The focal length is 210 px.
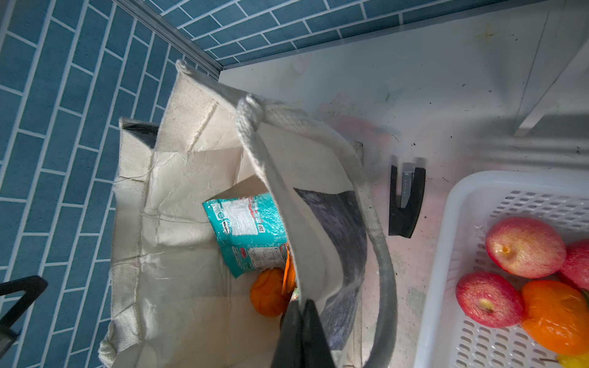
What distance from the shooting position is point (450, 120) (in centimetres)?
32.2

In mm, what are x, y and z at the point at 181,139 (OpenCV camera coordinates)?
(-127, -53, 223)

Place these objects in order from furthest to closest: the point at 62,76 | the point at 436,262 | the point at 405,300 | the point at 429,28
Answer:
the point at 62,76 → the point at 429,28 → the point at 405,300 → the point at 436,262

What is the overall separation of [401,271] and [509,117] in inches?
9.96

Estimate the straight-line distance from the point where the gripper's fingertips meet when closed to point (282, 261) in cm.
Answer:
22.1

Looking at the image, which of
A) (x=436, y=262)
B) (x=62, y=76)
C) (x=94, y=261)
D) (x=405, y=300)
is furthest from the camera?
(x=94, y=261)

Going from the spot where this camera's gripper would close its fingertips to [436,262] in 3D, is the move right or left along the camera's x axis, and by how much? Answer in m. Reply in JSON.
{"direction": "right", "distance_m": 0.142}

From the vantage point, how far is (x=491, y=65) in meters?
0.307

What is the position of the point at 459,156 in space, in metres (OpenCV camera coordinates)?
(0.238, -0.051, 0.309)

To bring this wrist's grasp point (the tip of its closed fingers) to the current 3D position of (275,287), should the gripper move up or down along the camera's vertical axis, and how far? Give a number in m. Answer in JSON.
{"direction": "down", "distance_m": 0.080}

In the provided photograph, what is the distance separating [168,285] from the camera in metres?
0.270

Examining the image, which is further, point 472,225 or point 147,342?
point 472,225

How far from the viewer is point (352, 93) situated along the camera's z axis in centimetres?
41.3

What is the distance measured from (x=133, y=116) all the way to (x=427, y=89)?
680mm

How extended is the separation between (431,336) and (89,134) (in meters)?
0.727

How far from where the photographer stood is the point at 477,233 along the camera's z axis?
275 mm

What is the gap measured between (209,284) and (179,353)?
8.1 cm

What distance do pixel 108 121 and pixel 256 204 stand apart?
0.500m

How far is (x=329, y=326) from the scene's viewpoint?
4.59 inches

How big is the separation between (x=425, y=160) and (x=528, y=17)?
226mm

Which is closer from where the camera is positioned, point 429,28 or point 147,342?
point 147,342

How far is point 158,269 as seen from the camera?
270 mm

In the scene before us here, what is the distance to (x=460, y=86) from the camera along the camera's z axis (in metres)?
0.322

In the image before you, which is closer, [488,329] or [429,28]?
[488,329]

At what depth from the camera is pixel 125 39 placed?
51.0 centimetres

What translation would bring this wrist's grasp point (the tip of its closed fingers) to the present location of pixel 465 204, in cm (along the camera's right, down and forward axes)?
(17.5, -3.9, 12.3)

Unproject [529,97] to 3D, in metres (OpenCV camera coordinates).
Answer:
(0.310, -0.121, 0.280)
